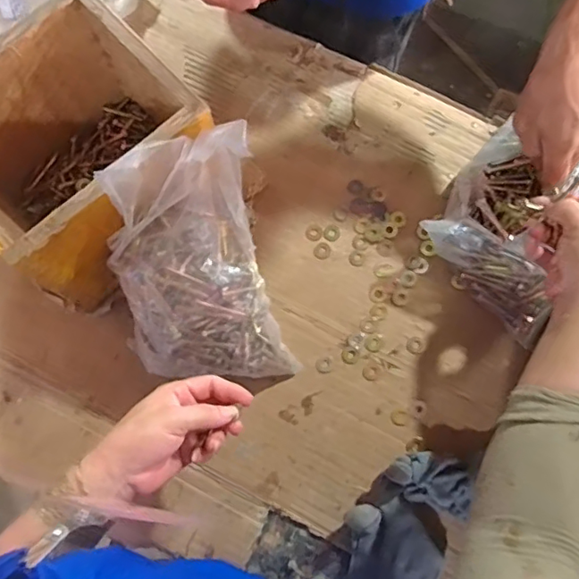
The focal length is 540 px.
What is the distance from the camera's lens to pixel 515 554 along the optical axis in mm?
326

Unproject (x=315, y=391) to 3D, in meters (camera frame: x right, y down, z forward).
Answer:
(0.029, 0.111, 0.580)

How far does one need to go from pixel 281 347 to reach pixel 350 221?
173 millimetres

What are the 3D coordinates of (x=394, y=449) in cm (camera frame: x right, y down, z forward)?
(11.1, 17.0, 56.0)

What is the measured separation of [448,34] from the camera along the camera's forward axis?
1665mm

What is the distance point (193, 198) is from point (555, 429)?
1.136ft

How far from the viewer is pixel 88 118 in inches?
24.28

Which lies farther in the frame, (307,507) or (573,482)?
(307,507)

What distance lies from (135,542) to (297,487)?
17.7cm

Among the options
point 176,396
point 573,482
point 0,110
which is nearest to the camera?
point 573,482

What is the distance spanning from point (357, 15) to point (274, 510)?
56.9cm

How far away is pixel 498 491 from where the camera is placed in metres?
0.37

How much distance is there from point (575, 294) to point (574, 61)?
215mm

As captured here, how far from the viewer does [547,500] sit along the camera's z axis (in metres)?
0.35

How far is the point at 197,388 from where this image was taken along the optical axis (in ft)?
1.53

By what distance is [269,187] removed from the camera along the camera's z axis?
2.078 ft

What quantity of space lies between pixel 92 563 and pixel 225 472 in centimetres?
28.7

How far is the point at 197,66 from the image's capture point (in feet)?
2.24

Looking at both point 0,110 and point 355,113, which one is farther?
point 355,113

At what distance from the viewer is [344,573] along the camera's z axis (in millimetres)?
531

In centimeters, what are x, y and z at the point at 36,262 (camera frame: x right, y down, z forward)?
(-21.1, -2.3, 45.4)

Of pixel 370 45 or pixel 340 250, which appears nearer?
pixel 340 250

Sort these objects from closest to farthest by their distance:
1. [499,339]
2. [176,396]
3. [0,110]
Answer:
[176,396] → [0,110] → [499,339]
